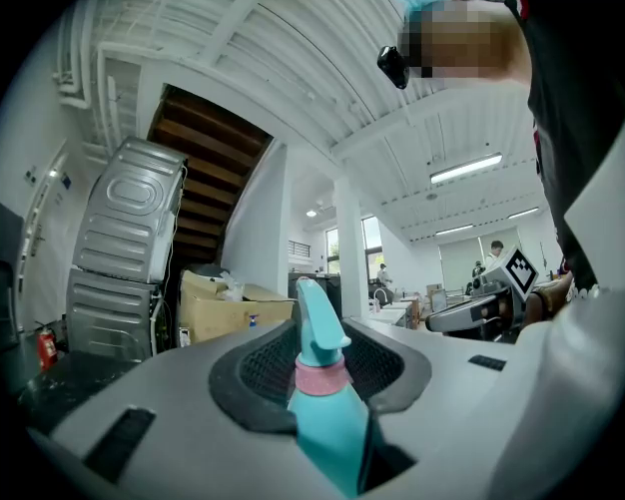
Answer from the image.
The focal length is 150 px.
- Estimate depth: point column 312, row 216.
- approximately 672 cm
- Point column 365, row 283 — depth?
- approximately 162 cm
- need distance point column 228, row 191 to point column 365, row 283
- approximately 205 cm
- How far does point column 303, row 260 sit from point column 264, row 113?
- approximately 567 cm
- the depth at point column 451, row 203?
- approximately 275 cm
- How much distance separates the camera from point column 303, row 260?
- approximately 644 cm
